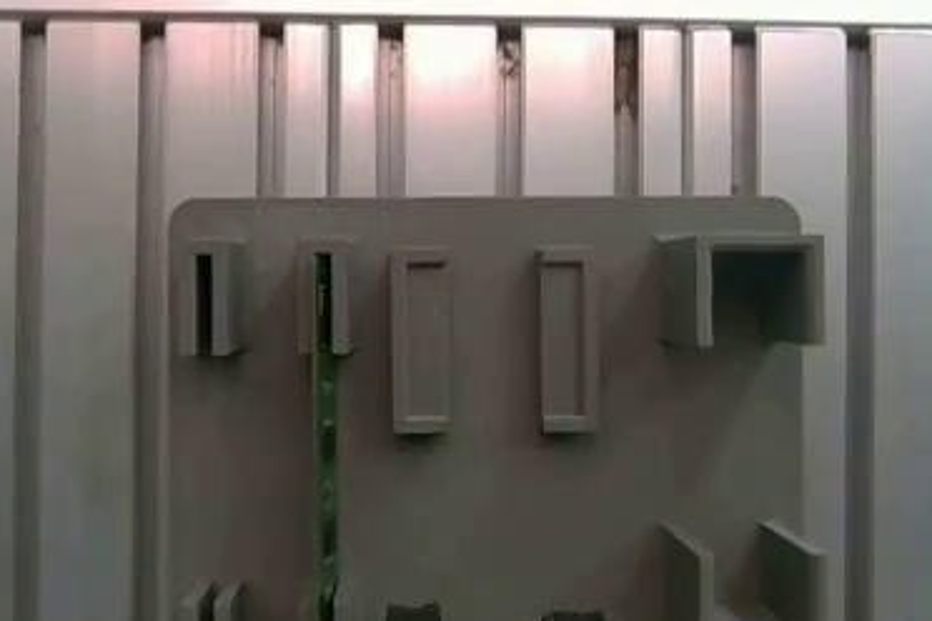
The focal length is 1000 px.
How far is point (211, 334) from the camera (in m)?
0.30
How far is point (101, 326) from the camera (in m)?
0.33
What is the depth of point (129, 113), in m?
0.33
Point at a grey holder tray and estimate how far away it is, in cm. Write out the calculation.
Location: (569, 374)
Edge pixels: (166, 525), (800, 525)
Apparent size = 800 - 166 = 634 px
True size ≈ 20.7 cm
Depth = focal length * true size / apparent size = 1000 * 20.7 / 634 = 32.6 cm
